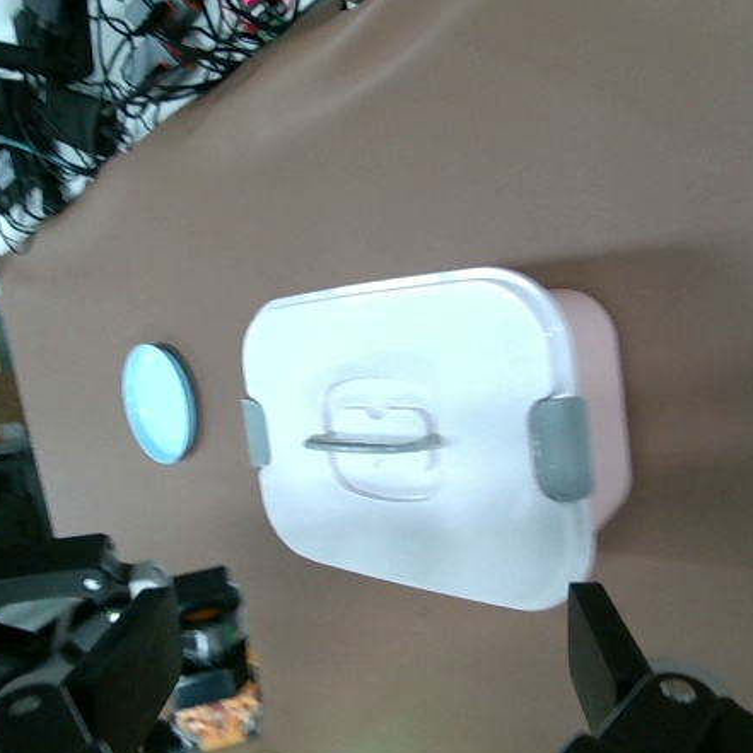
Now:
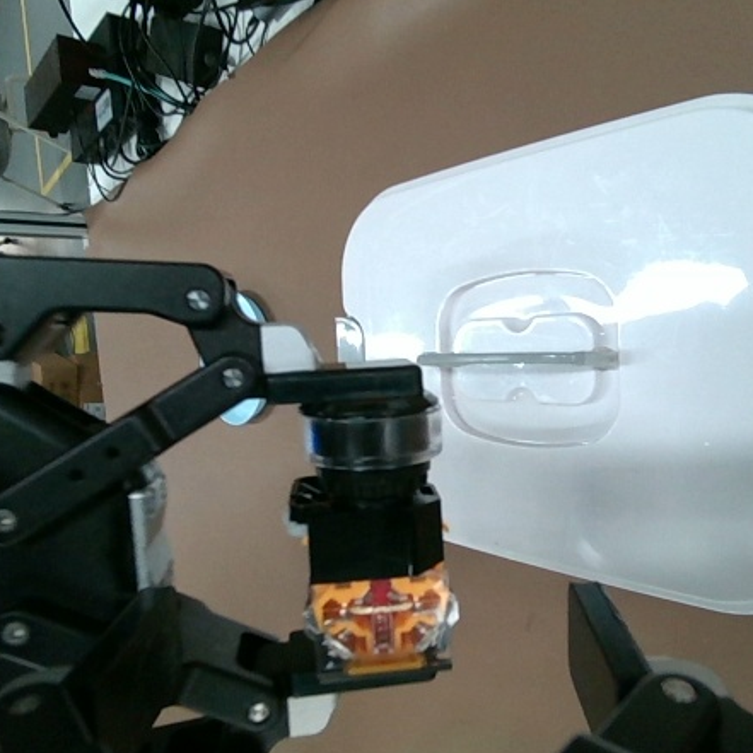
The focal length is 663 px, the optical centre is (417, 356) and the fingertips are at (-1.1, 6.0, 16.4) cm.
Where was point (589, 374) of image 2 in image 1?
[424, 453]
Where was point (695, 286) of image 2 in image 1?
[482, 397]
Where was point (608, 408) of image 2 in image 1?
[438, 475]
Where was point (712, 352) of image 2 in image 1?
[495, 442]
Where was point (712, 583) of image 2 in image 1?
[506, 591]
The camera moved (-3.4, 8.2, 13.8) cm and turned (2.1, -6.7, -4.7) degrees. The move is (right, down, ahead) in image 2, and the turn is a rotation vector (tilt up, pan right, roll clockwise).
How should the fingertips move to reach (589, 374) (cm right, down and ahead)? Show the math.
In image 1: (424, 453)
Lens distortion: small
Without the rotation = (424, 453) rotated by (-2.1, 6.7, 4.7) degrees = (493, 482)
Shift in y = 482 - 374 = 108 px
Pixels from centre = 482 - 356 = 126 px
Depth = (focal length × move down - pixels from centre × move ahead) / shift = (663 × 8.2 - 126 × 13.8) / 108 = (5436.6 - 1738.8) / 108 = 3697.8 / 108 = 34.2 cm
Right of the camera = (x - centre x) × depth / focal length = (589 - 417) × 34.2 / 663 = 8.9 cm
Down from the camera = (y - centre y) × depth / focal length = (374 - 356) × 34.2 / 663 = 0.9 cm
From the fingertips = (right, down, depth) - fingertips = (8.9, 0.9, 34.2) - (-1.1, 6.0, 16.4) = (10.0, -5.1, 17.8) cm
Between the fingers? no
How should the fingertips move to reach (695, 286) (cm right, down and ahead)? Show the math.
In image 1: (482, 397)
Lens distortion: small
Without the rotation = (482, 397) rotated by (-2.1, 6.7, 4.7) degrees = (557, 431)
Shift in y = 431 - 286 = 145 px
Pixels from centre = 431 - 356 = 75 px
Depth = (focal length × move down - pixels from centre × move ahead) / shift = (663 × 8.2 - 75 × 13.8) / 145 = (5436.6 - 1035) / 145 = 4401.6 / 145 = 30.4 cm
Right of the camera = (x - centre x) × depth / focal length = (695 - 417) × 30.4 / 663 = 12.7 cm
Down from the camera = (y - centre y) × depth / focal length = (286 - 356) × 30.4 / 663 = -3.2 cm
From the fingertips = (right, down, depth) - fingertips = (12.7, -3.2, 30.4) - (-1.1, 6.0, 16.4) = (13.8, -9.2, 14.0) cm
Between the fingers? no
